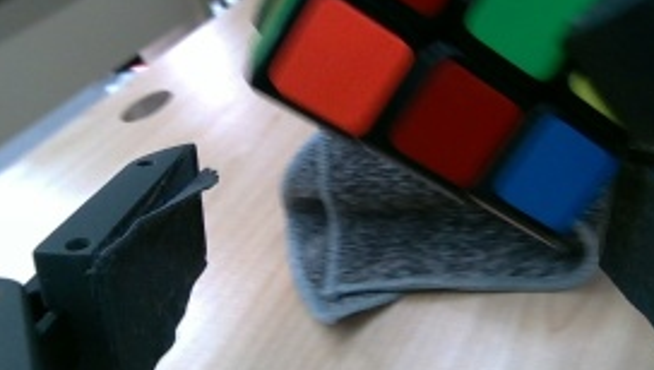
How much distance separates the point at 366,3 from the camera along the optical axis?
7.4 centimetres

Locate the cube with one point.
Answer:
(419, 85)

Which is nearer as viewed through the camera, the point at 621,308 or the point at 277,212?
the point at 621,308

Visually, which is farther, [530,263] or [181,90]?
[181,90]

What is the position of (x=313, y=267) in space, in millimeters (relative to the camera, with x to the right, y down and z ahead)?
(-6, 37, 239)

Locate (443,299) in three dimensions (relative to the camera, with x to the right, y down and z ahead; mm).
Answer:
(47, 46, 210)

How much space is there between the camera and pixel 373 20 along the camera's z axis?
7.4 cm

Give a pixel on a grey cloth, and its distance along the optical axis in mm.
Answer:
(419, 241), 225 mm

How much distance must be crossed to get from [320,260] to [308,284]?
0.042ft

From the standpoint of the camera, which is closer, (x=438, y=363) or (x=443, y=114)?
(x=443, y=114)

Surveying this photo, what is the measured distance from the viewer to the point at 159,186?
0.103 metres

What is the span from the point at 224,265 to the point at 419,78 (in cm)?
21.3

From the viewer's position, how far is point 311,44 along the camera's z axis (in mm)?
75

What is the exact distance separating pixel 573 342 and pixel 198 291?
0.172m

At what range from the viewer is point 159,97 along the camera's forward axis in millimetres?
478

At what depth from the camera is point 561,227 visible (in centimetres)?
8.3

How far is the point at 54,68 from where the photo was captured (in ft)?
5.113

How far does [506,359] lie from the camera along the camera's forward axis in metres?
0.182

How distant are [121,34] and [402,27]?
1822mm
